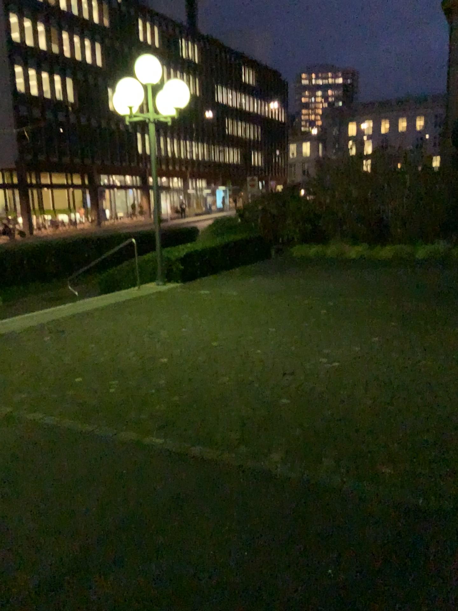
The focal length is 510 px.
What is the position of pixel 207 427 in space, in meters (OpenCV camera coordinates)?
(-0.14, 0.89, 3.51)

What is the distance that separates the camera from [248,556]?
7.41 feet

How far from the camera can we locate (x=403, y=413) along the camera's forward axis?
358 centimetres

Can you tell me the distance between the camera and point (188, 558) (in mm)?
2264

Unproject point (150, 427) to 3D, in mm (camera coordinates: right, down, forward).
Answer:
(-543, 897, 3555)

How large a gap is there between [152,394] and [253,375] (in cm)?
90

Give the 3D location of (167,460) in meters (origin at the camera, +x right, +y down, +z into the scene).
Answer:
(-0.37, 0.98, 3.10)

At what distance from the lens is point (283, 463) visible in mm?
3023

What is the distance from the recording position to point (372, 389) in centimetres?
403

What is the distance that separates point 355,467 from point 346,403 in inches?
35.6

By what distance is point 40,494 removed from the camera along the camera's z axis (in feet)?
9.19

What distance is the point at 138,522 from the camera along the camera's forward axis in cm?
253

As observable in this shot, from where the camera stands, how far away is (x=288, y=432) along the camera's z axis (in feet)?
11.1

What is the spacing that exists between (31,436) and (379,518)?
232 cm

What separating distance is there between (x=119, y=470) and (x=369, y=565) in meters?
1.51

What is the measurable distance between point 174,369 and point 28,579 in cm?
259

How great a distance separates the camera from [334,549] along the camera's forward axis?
2266mm
